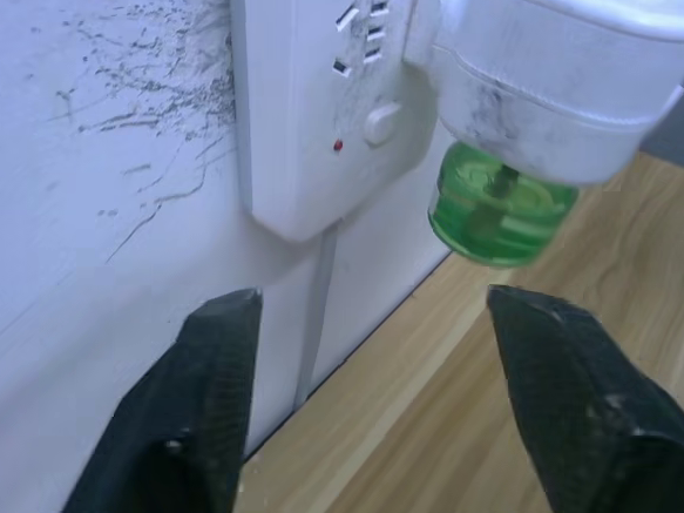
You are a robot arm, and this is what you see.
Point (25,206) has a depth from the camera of 105 millimeters.
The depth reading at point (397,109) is 162 millimeters.
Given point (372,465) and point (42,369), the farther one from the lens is point (372,465).
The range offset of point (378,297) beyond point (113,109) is 230 millimeters.
